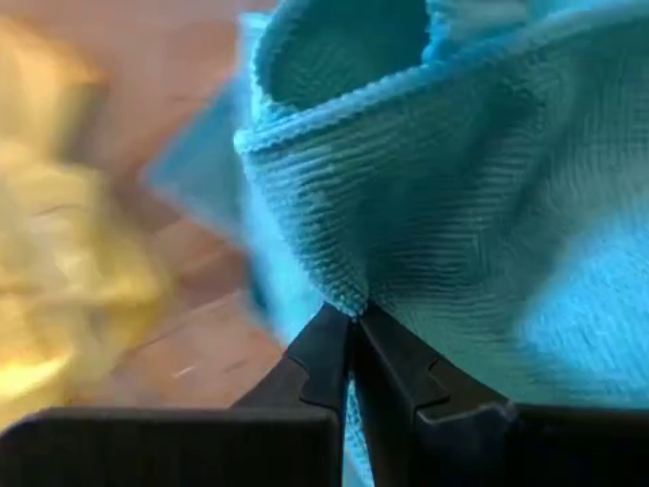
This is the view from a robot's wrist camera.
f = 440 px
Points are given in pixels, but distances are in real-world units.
**Say how far the point at x=35, y=276 is from the point at x=11, y=89.**
89 millimetres

**From where this photo was taken, how far away is the point at x=15, y=282?**
217 millimetres

**Report the depth value at the point at x=69, y=190.**
198 millimetres

**How far is the point at x=153, y=200 from where the picture was taken?**
215 millimetres

**What's the range from the camera to the point at x=35, y=276?**
215 millimetres

**Depth reading at the point at x=81, y=288?**
217 millimetres

**Please compute the straight-line distance between the point at x=69, y=190 and the point at x=153, y=200.**
37 millimetres

